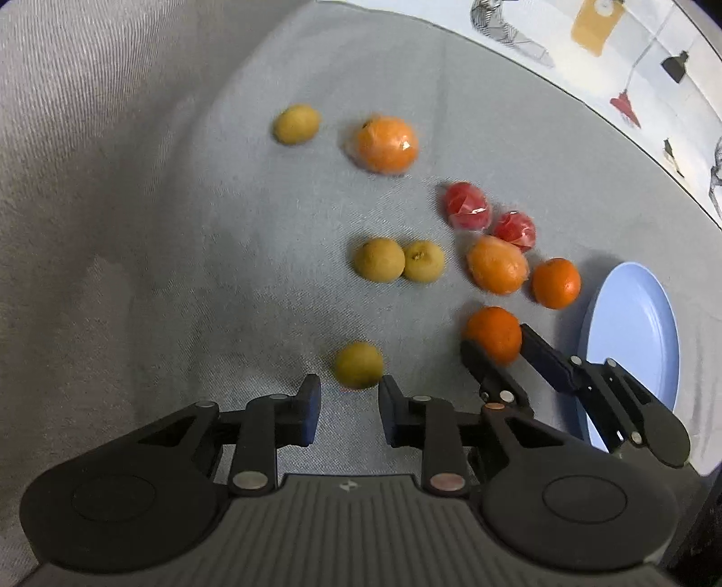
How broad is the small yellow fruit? 2.9 cm, roughly.
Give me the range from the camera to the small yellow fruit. Roughly 17.3 cm from the viewpoint.
